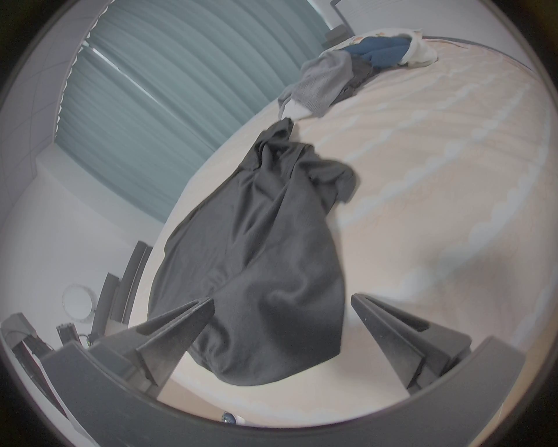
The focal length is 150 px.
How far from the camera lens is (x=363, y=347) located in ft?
0.23

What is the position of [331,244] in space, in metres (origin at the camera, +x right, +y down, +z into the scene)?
(0.044, 0.017, 0.122)

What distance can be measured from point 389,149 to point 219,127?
1652mm

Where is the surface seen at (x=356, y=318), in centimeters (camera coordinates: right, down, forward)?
(5.2, 6.3, 8.3)

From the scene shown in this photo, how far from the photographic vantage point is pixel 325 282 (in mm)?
108

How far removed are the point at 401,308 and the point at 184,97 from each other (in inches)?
72.98

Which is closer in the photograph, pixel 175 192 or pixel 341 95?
pixel 341 95

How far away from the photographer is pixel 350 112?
0.21m

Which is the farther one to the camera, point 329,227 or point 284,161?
point 284,161

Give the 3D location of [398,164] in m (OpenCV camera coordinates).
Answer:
(0.119, -0.058, 0.119)

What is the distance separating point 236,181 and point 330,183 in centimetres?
24.9

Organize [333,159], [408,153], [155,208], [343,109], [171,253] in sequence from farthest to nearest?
[155,208], [171,253], [343,109], [333,159], [408,153]

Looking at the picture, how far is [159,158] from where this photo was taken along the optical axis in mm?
1422

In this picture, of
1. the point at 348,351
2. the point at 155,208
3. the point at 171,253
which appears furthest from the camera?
the point at 155,208

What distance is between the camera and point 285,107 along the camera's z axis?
0.33 metres

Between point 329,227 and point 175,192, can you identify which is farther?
point 175,192

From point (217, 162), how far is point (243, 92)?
3.227 ft

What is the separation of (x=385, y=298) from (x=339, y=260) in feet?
0.15

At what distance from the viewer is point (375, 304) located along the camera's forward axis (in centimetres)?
7.0

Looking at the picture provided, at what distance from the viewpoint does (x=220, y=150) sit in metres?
0.97

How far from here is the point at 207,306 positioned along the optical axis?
0.08 metres

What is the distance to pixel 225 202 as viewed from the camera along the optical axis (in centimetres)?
32.3

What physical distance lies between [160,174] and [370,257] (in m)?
2.25
